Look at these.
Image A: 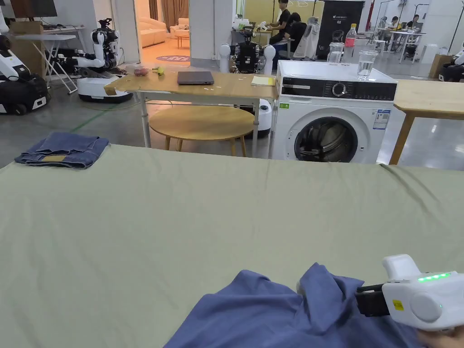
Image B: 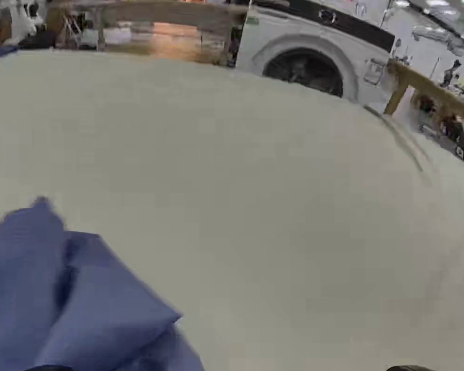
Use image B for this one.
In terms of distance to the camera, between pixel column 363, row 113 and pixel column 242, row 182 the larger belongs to pixel column 363, row 113.
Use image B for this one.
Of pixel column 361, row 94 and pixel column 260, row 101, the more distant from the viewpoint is pixel column 361, row 94.
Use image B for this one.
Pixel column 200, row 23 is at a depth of 45.9 inches.
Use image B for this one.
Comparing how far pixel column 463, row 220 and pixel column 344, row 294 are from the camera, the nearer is pixel column 344, row 294.
